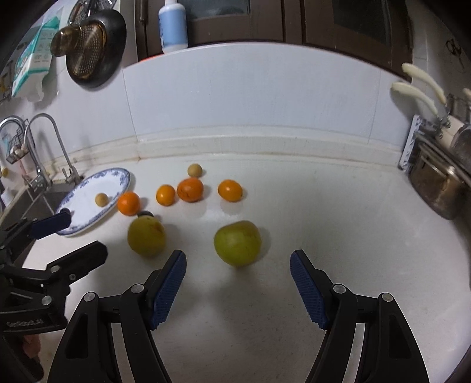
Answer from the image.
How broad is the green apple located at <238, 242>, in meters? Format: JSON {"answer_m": 0.046}
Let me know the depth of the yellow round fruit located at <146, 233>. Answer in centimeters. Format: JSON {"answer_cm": 17.9}
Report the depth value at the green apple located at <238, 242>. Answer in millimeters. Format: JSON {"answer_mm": 167}
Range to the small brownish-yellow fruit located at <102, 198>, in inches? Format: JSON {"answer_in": 10.5}
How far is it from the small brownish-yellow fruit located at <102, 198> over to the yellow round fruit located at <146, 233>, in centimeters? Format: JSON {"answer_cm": 17.8}
